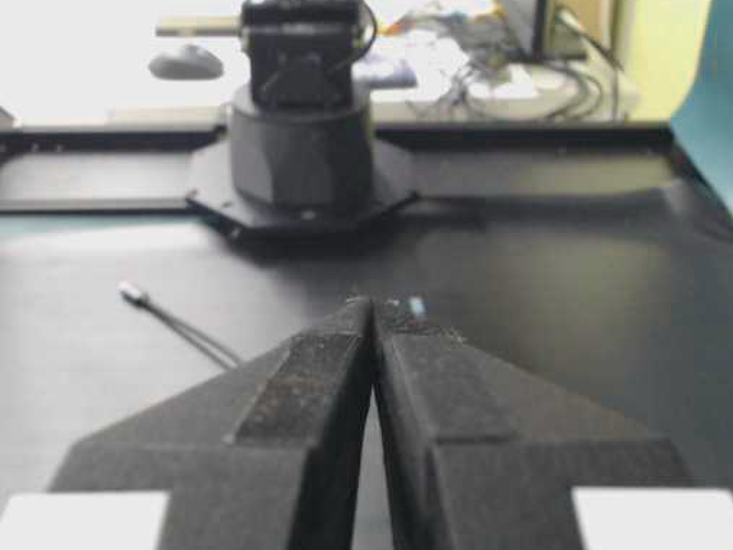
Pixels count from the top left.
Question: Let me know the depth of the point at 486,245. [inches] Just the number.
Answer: 27.1

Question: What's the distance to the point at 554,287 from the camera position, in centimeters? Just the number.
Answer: 64.2

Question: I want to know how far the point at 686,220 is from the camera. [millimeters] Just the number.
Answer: 739

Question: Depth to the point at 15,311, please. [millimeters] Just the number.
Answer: 589

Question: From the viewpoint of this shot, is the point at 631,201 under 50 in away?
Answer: yes

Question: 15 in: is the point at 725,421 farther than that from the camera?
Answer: yes

